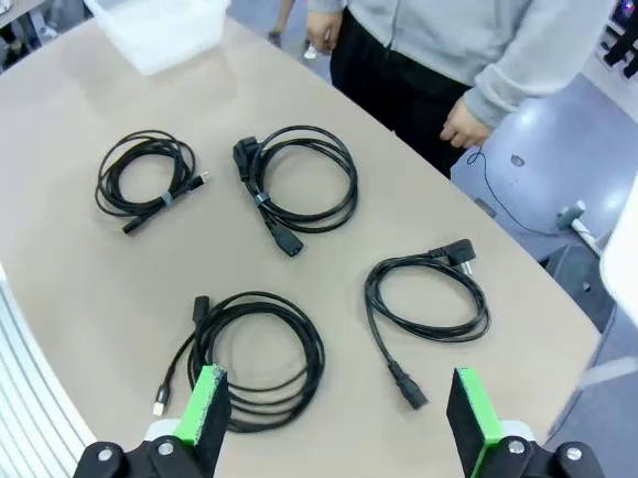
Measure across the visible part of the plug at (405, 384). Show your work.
Physical span: about 6.3 cm
Edges: (389, 362), (422, 406)
Span in pixels = sqrt((422 - 389)^2 + (406 - 362)^2) = 55 px
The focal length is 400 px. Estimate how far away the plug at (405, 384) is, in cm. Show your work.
Depth = focal length * physical span / span in pixels = 400 * 6.3 / 55 = 45.8 cm
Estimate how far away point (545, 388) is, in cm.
47.1
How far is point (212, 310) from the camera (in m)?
0.444
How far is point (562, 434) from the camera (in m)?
1.299
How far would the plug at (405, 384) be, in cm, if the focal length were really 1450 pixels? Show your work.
Depth = focal length * physical span / span in pixels = 1450 * 6.3 / 55 = 166.1 cm
